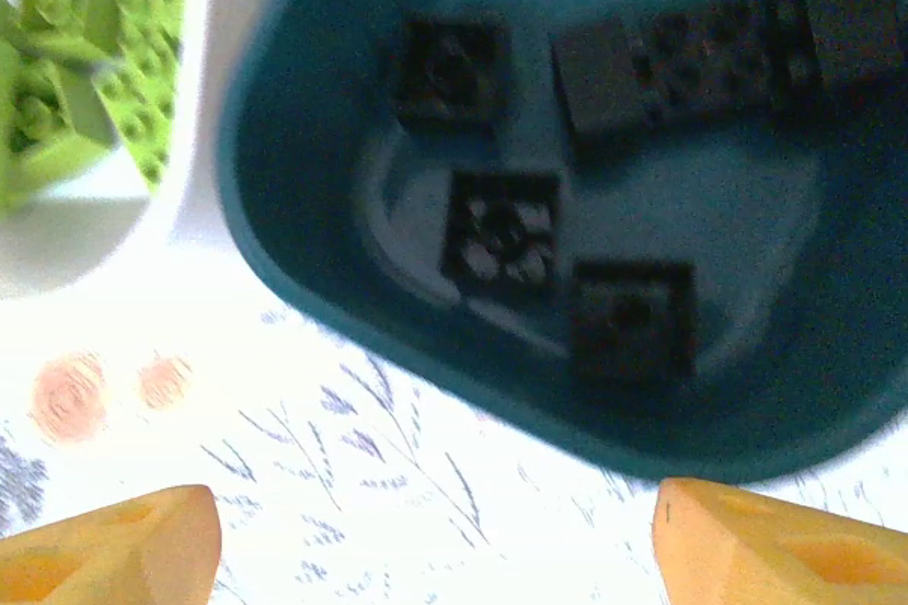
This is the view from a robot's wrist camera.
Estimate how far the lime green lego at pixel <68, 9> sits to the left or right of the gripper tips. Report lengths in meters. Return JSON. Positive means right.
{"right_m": -0.135}
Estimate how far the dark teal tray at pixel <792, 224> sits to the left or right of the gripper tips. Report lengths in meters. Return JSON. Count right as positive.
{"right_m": 0.106}
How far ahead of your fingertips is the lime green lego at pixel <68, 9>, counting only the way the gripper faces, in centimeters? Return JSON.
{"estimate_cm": 17.2}
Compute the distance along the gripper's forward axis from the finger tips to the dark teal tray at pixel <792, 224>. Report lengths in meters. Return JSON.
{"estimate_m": 0.093}
